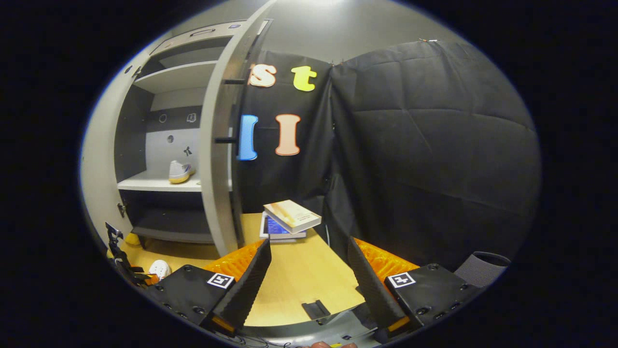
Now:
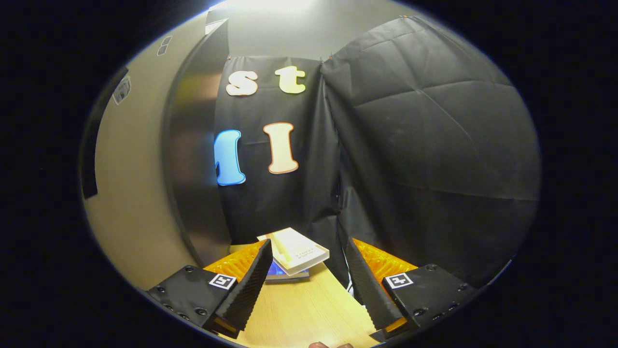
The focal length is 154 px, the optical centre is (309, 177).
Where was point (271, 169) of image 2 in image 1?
[277, 151]
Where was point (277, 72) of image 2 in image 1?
[293, 70]
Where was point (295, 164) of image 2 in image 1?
[297, 150]
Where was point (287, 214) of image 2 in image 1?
[285, 189]
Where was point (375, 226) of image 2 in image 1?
[354, 208]
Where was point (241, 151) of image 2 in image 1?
[256, 133]
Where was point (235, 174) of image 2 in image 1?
[249, 152]
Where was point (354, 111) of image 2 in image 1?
[351, 116]
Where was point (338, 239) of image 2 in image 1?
[323, 215]
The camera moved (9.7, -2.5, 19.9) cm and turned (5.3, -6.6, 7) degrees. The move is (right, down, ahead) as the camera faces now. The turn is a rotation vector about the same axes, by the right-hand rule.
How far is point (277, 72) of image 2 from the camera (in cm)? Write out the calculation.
Same point in image 1: (293, 70)
Lens distortion: too large to triangulate
Depth: about 77.0 cm
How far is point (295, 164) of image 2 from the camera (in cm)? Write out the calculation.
Same point in image 1: (297, 150)
Lens distortion: small
With the camera's turn undone = (297, 150) rotated by (-5.3, 6.6, -7) degrees = (312, 165)
Shift in x = 312 - 295 = 17 px
Pixels from centre = 312 - 309 = 3 px
Depth = (focal length * move right - pixels from centre * move ahead) / shift = (154 * 9.7 - 3 * 19.9) / 17 = (1493.8 - 59.7) / 17 = 1434.1 / 17 = 84.4 cm
